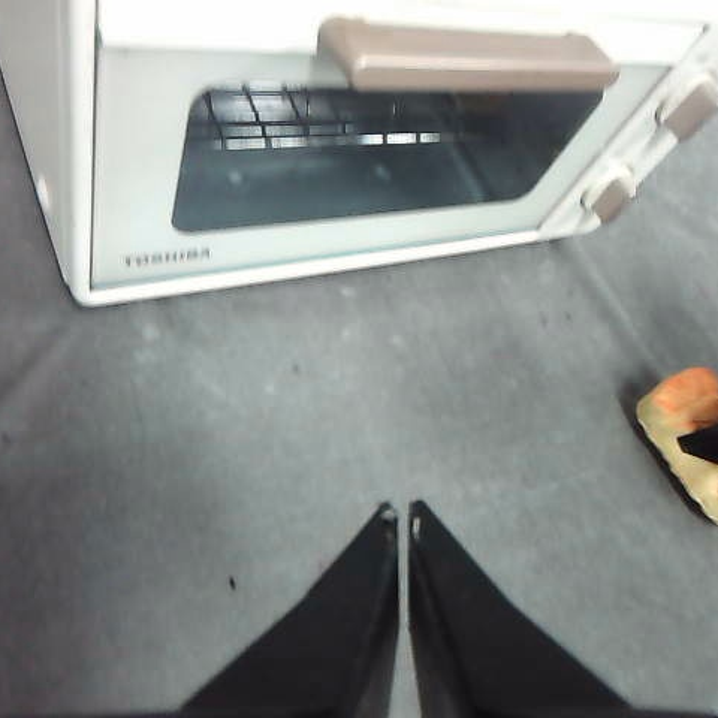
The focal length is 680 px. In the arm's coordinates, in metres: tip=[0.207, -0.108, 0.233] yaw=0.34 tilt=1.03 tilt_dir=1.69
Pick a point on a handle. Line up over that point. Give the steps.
Handle: pixel (379, 56)
Spot straight below the gripper: (239, 703)
Gap right in the image ≈ -0.006 m, ignoring height (the point only appears right of the landing spot because of the viewpoint)
Gap up in the image ≈ 0.170 m
Image right, in the arm's axes = (cos(yaw), sin(yaw)) = (cos(0.34), sin(0.34)) = (0.943, 0.333)
Image up, in the arm's axes = (-sin(yaw), cos(yaw)) = (-0.333, 0.943)
Move = gap right × image right + gap up × image up = -0.006 × (0.943, 0.333) + 0.170 × (-0.333, 0.943) = (-0.062, 0.158) m
Goal = tip + move = (0.207, -0.108) + (-0.062, 0.158) = (0.145, 0.050) m
Length of the move = √((-0.062)² + 0.158²) = 0.170 m
Already lined up (within 0.02 m)? 0.170 ≥ 0.02, so no
